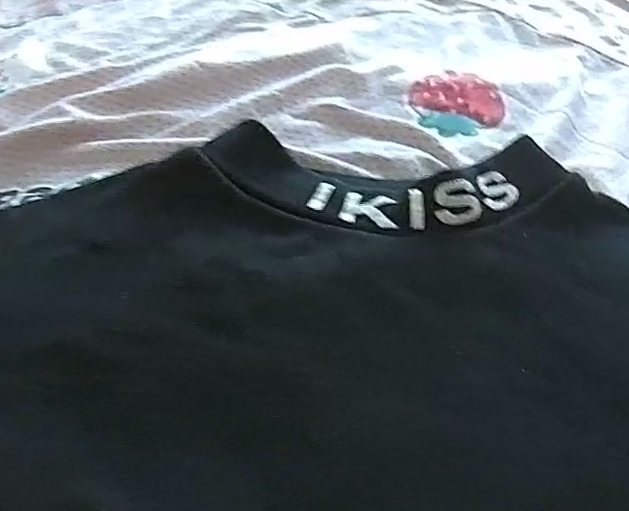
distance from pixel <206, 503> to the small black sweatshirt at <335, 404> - 5.0 cm.
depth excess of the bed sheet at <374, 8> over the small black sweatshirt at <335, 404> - 23.8 cm.
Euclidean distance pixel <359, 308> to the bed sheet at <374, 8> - 29.6 cm.
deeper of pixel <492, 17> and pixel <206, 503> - Pixel <492, 17>.
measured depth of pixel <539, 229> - 23.9 cm.
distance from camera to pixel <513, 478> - 16.1 cm.
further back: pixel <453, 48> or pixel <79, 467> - Pixel <453, 48>.
